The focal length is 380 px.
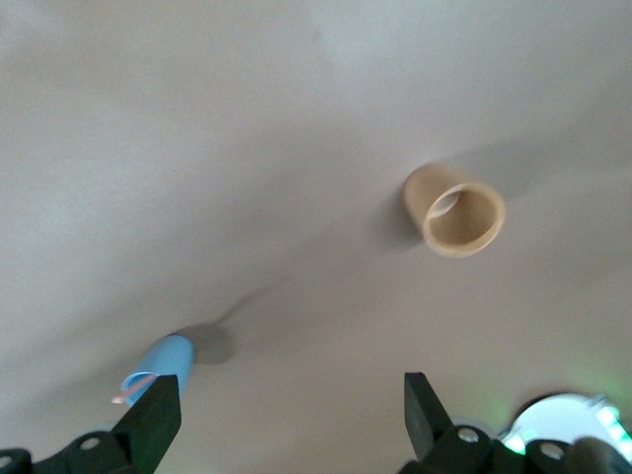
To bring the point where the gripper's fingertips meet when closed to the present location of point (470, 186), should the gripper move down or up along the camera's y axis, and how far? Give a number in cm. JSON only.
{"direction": "up", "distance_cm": 11.6}

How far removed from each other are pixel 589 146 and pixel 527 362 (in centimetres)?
35.2

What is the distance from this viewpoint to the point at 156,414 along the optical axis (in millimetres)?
127

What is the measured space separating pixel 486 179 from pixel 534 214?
9.1cm

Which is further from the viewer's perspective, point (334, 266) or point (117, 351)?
point (117, 351)

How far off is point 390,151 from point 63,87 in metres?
0.424

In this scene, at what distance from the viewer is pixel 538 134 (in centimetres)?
48.7

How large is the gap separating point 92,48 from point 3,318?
1.477 feet

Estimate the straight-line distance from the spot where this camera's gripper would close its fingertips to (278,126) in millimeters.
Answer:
388

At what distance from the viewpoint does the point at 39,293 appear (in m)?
0.589

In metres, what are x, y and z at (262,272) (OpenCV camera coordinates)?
(-0.084, 0.050, 0.573)

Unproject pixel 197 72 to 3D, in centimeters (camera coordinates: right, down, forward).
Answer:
(-15.0, -20.5, 46.8)

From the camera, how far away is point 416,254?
0.556 metres

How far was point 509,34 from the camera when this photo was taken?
17.47 inches

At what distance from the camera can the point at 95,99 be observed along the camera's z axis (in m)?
0.483

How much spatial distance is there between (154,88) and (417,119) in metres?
0.334

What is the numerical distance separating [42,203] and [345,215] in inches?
16.87

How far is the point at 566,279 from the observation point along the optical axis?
0.566 m

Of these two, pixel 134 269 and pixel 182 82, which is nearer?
pixel 182 82

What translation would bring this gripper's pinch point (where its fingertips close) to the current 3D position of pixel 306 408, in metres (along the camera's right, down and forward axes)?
(-0.010, 0.241, 0.511)

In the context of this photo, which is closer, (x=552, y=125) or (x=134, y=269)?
(x=552, y=125)

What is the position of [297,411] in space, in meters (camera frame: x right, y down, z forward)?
(-0.037, 0.308, 0.678)

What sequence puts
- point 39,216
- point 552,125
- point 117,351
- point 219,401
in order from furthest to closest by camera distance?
point 219,401 → point 117,351 → point 39,216 → point 552,125

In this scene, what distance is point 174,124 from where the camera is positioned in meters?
0.493

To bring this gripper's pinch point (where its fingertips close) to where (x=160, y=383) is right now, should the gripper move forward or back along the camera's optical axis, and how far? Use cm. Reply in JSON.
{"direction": "back", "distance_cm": 2.6}

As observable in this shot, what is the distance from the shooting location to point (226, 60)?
18.20 inches

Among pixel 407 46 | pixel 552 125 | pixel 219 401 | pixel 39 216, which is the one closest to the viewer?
pixel 407 46
